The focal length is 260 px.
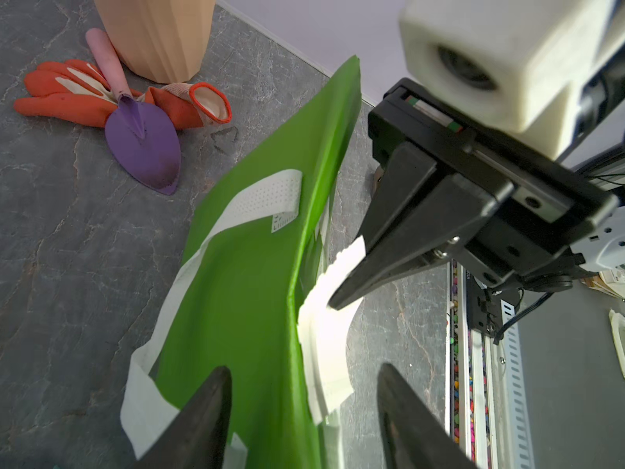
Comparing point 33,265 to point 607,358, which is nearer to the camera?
point 33,265

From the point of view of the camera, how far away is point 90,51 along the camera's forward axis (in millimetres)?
316

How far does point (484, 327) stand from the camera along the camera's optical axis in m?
0.444

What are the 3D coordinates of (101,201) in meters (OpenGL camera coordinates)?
(-0.225, 0.033, -0.268)

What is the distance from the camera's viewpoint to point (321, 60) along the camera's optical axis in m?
0.514

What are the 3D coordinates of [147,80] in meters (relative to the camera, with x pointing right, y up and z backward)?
(-0.219, 0.190, -0.334)

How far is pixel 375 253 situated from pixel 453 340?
0.389m

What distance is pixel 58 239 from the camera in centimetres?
24.2

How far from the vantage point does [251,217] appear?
137 mm

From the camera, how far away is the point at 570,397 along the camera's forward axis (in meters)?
0.485

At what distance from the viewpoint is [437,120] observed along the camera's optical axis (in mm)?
120

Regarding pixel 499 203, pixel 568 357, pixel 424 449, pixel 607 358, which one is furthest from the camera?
pixel 607 358

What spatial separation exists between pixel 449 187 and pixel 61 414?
1.048 feet

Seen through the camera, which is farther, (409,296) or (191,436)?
(409,296)

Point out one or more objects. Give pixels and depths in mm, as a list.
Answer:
- peach pot [156,37]: 276 mm
- white handle [262,198]: 136 mm
- purple trowel [142,153]: 284 mm

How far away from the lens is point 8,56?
273 mm

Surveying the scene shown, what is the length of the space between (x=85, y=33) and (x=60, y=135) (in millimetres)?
152

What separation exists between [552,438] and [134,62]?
0.783 metres
